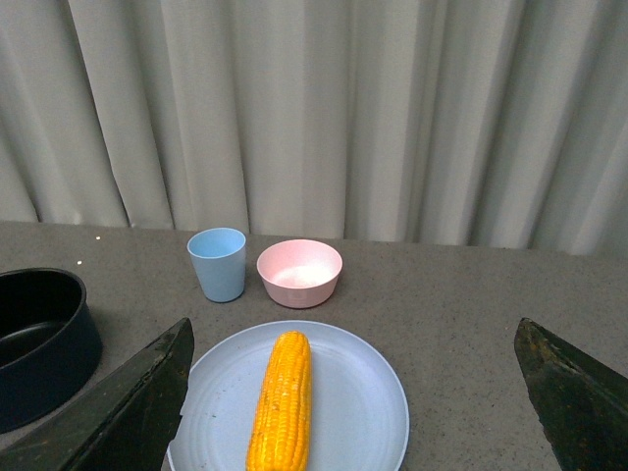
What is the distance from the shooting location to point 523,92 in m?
0.586

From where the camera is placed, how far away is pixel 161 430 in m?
0.083

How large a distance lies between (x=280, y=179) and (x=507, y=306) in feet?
1.318

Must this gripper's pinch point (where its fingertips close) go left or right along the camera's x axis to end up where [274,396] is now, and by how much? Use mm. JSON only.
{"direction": "left", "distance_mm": 44}

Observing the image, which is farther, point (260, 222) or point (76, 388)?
point (260, 222)

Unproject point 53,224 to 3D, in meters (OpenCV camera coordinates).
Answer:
(-0.513, -0.032, 0.761)

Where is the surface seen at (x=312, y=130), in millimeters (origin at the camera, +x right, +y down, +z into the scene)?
(-3, -171, 607)

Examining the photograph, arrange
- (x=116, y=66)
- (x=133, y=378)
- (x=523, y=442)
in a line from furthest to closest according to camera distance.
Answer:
(x=116, y=66) > (x=523, y=442) > (x=133, y=378)

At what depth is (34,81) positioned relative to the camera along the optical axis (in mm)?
588

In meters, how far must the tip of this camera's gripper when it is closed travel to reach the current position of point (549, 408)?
0.049

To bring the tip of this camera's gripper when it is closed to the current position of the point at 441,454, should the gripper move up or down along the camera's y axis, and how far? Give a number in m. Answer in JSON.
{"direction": "down", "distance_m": 0.176}

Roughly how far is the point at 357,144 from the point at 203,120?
25.0 centimetres

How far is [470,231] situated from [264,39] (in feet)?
1.574

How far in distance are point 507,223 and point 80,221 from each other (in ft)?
2.602

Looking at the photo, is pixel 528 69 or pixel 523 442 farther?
pixel 528 69

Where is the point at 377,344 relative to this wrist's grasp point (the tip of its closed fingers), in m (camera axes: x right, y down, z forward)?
(0.069, 0.106, 0.379)

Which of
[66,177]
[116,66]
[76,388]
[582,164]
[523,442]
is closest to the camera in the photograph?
[523,442]

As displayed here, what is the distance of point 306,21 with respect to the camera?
0.528m

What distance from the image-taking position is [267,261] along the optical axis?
22.99 inches

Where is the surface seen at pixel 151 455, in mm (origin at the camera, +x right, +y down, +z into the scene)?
(-33, 44, 79)

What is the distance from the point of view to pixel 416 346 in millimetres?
475

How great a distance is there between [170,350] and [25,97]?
0.735 m

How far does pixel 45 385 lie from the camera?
382 millimetres

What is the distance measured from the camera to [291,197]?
2.229 feet

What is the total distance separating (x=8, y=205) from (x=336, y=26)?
69.8 centimetres

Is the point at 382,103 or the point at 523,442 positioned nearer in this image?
the point at 523,442

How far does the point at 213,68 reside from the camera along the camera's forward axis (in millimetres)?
571
